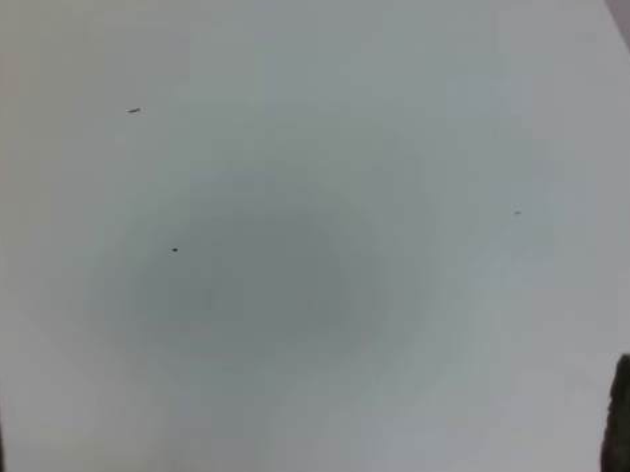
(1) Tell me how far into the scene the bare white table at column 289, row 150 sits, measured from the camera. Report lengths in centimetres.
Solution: 46
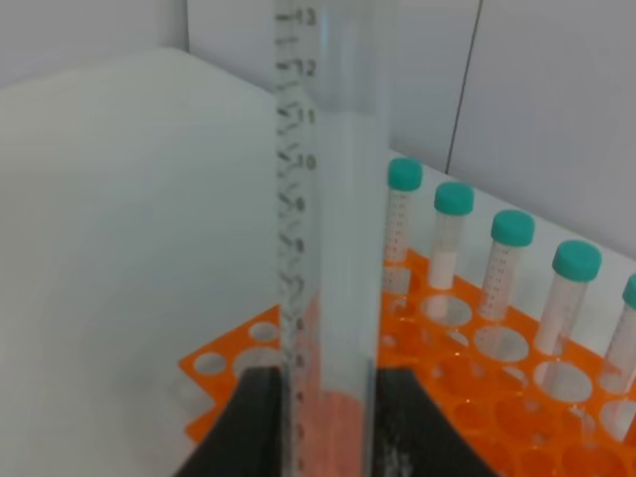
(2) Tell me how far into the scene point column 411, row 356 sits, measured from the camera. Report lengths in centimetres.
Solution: 39
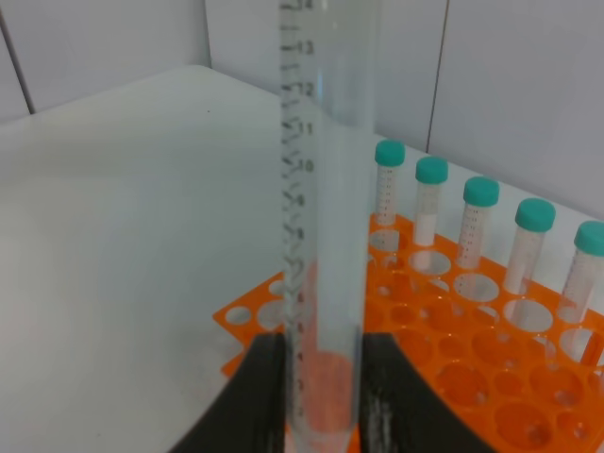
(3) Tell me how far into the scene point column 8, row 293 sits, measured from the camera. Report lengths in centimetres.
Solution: 44
